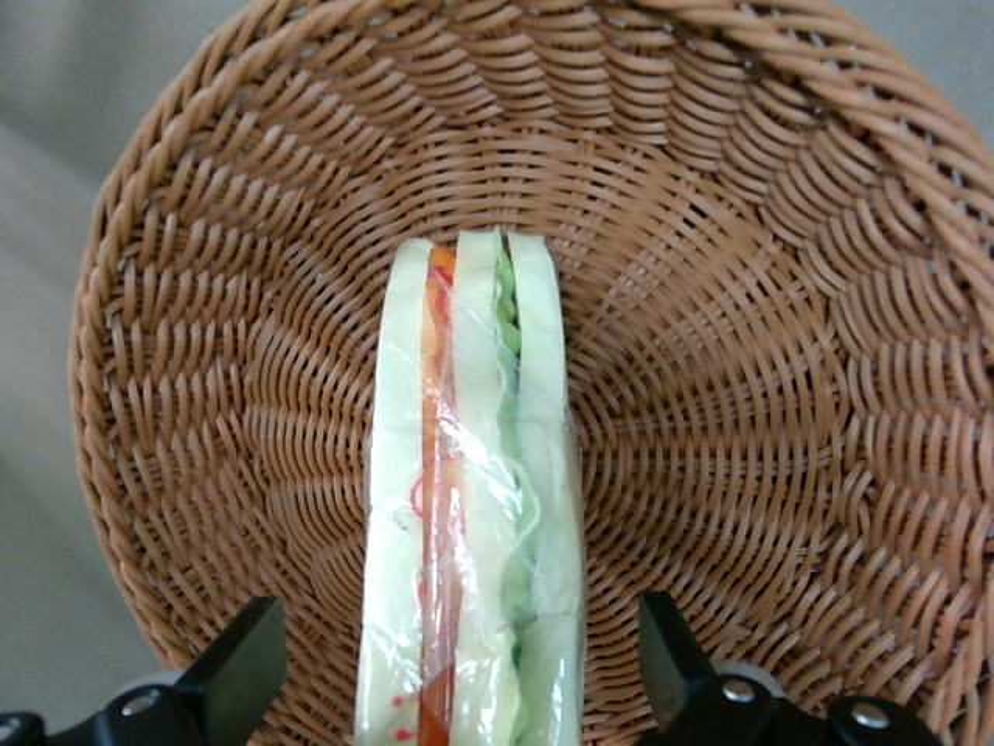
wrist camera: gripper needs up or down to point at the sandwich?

up

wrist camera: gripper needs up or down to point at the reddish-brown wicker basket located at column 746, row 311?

up

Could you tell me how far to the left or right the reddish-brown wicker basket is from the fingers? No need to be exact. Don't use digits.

nine centimetres to the right

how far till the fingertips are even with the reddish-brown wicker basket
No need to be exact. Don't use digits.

four centimetres

